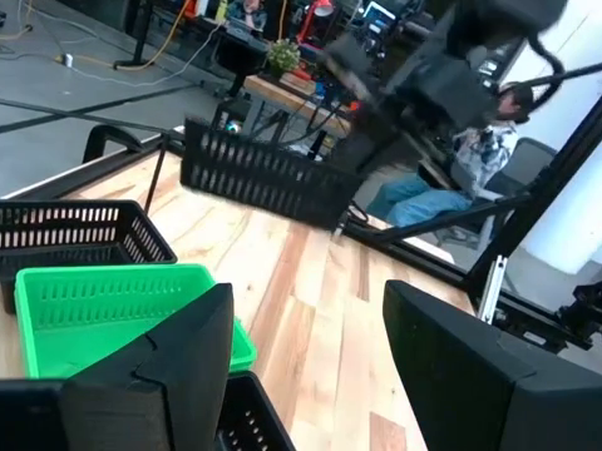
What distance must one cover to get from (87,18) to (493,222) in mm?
5093

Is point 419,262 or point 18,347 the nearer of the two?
point 18,347

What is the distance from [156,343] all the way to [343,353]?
0.505m

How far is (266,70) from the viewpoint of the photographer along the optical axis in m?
2.137

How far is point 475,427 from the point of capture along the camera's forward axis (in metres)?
0.068

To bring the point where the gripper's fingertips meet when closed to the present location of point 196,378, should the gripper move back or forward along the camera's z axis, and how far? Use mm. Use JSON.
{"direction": "back", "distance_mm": 40}

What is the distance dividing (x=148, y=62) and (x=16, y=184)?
260.2 centimetres

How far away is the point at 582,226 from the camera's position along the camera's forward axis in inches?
146.74

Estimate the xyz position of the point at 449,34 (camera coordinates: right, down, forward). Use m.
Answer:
(0.126, -0.164, 0.358)

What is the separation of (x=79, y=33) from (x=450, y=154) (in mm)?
4740

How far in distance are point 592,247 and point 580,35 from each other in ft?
5.818

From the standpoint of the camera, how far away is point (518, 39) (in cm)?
32.8

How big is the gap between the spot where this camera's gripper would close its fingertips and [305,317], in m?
0.477

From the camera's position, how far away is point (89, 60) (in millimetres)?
3612

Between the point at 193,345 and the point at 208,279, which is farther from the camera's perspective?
the point at 208,279

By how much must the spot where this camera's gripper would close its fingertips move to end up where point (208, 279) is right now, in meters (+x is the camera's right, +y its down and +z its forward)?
(-0.085, 0.029, 0.251)

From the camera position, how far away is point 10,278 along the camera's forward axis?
1.054ft

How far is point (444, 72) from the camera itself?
333 mm

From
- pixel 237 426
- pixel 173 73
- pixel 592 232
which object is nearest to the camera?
pixel 237 426

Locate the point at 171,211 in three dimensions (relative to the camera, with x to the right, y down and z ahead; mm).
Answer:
(-213, -23, 650)

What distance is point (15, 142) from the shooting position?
6.905 feet

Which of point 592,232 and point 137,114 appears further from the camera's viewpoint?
point 592,232

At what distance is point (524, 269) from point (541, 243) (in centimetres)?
32.8

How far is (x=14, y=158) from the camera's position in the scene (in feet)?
6.496

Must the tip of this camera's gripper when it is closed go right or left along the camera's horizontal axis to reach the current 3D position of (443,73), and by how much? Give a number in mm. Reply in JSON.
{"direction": "right", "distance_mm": 111}

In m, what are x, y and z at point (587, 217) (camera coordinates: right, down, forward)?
(2.474, -0.069, 3.692)

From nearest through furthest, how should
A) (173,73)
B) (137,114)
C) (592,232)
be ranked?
(137,114) < (592,232) < (173,73)
